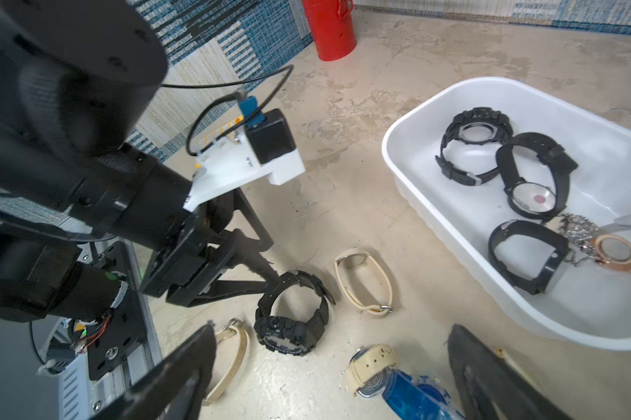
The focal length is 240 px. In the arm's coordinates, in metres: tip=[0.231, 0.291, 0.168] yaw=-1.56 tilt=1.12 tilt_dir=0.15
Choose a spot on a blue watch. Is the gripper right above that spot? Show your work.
Blue watch: at (407, 392)
Spot straight below the gripper: (373, 367)
Offset right in the picture ~ 0.023 m
Offset up in the picture ~ -0.014 m
Picture right, in the arm's axes = (cos(yaw), sin(yaw)) = (cos(-1.56), sin(-1.56)) = (0.011, -1.000)
Picture up, in the arm's axes = (-sin(yaw), cos(yaw)) = (1.000, 0.011)
Move = offset right * picture right + offset up * picture up = 0.023 * (0.011, -1.000) + (-0.014) * (1.000, 0.011) = (-0.014, -0.023) m
Goal = tip + move = (0.231, 0.291) + (-0.014, -0.023) = (0.217, 0.268) m
Length of the move = sqrt((-0.014)**2 + (-0.023)**2) = 0.027 m
Lined up (within 0.02 m)? 0.027 >= 0.02, so no
